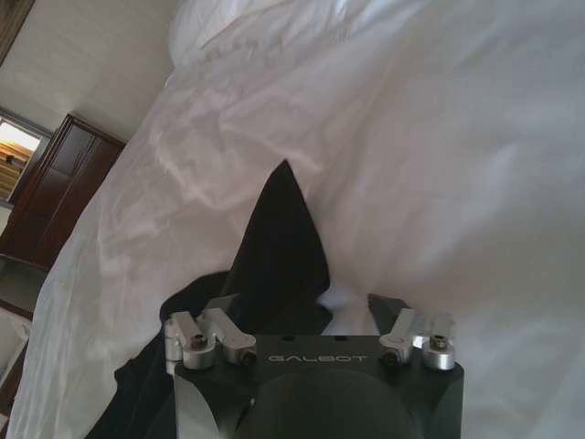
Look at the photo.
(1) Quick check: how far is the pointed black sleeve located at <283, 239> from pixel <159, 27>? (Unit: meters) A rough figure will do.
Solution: Just about 3.21m.
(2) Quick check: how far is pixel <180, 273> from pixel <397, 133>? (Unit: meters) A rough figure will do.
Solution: Just about 0.31m.
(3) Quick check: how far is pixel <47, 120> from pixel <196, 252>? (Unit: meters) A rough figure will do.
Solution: Just about 3.00m.
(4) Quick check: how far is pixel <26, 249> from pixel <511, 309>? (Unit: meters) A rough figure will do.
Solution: Just about 3.10m.
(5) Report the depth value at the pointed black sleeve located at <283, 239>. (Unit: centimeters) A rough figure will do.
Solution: That's 27cm.
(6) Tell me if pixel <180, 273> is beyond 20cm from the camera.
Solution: yes
